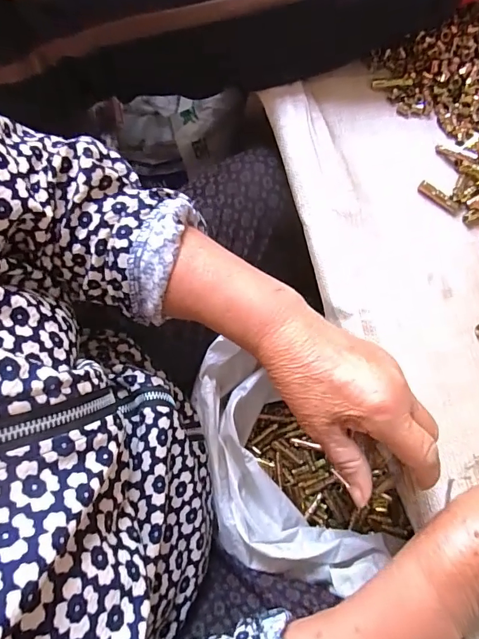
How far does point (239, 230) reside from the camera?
408 millimetres

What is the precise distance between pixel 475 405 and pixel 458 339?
0.054 metres

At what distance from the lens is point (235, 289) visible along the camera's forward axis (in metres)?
0.282

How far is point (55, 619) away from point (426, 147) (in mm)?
443

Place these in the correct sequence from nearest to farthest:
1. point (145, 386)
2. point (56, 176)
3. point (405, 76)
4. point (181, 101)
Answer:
point (56, 176) → point (145, 386) → point (405, 76) → point (181, 101)

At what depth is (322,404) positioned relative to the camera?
25.6 centimetres

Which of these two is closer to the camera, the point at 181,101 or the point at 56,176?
the point at 56,176

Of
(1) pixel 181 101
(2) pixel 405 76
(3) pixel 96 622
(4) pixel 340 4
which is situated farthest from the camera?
(1) pixel 181 101

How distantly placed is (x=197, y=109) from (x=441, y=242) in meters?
0.596

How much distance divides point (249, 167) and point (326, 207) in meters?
0.096

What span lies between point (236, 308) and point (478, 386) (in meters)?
0.208

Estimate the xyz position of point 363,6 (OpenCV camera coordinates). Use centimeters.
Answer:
(11.4, -28.3, 36.3)

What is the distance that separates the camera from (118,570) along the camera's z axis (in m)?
0.236

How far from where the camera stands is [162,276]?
0.937 ft

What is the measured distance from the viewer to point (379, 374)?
0.252m

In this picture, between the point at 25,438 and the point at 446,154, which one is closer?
the point at 25,438

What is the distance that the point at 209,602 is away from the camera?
0.361 meters

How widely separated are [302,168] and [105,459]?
11.34 inches

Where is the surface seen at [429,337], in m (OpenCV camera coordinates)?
(0.159, 0.014, 0.335)

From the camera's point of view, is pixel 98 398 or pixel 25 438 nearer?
pixel 25 438

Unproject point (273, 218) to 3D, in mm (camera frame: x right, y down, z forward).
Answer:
(36, -102, 416)

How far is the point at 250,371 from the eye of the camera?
0.481m

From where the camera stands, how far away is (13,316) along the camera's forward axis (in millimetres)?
253
